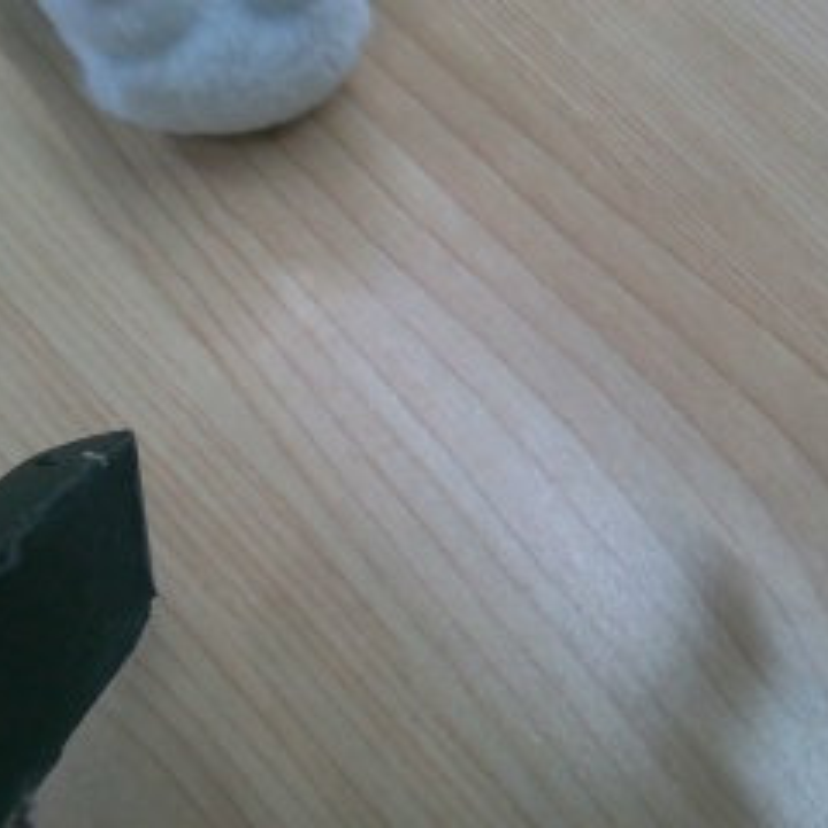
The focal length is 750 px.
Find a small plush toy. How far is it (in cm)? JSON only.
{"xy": [201, 67], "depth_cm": 12.1}
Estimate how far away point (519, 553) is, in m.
0.119
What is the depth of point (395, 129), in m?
0.151
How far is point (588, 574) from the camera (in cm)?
11.8
